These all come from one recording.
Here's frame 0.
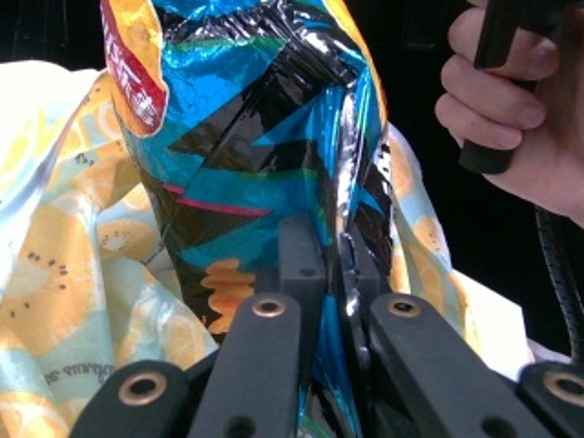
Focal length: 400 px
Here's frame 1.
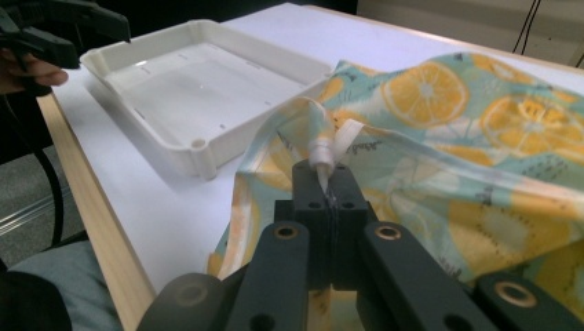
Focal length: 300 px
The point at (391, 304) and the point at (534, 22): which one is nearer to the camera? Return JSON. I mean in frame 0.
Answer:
{"estimate": "point at (391, 304)"}
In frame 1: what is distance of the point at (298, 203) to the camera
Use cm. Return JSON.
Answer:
{"estimate_cm": 8.4}
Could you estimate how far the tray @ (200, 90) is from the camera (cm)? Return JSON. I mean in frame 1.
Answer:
{"estimate_cm": 39.6}
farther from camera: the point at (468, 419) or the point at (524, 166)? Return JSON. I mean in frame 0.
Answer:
{"estimate": "point at (524, 166)"}
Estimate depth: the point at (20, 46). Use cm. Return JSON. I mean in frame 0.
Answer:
{"estimate_cm": 106.3}
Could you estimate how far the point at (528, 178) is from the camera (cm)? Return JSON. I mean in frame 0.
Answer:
{"estimate_cm": 19.7}
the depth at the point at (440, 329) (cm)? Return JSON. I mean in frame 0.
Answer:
{"estimate_cm": 6.7}
